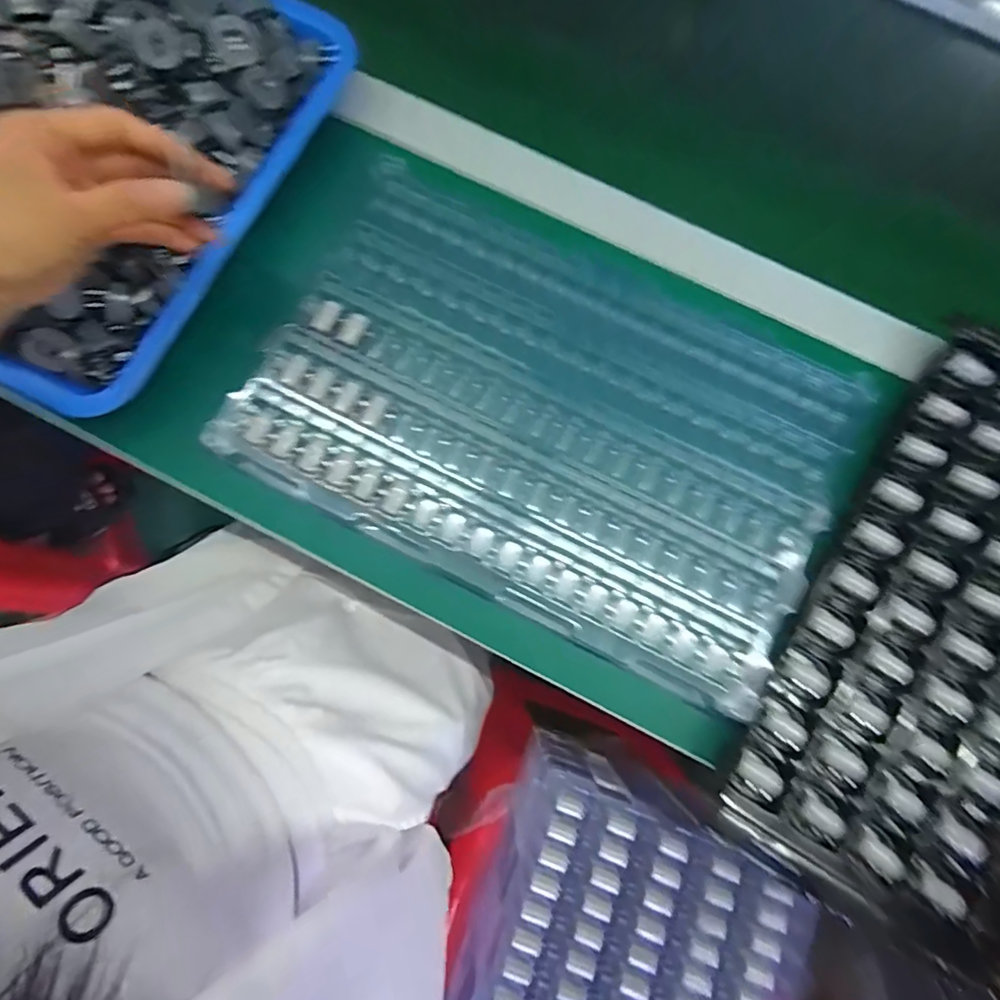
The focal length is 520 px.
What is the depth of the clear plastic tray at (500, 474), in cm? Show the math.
Edge pixels: (274, 329), (805, 585)
Real size ≈ 38.0 cm
Apparent size = √((805 − 274)² + (585 − 329)²) = 589 px
Distance from the camera = focal length × real size / apparent size = 520 × 38.0 / 589 = 33.5 cm
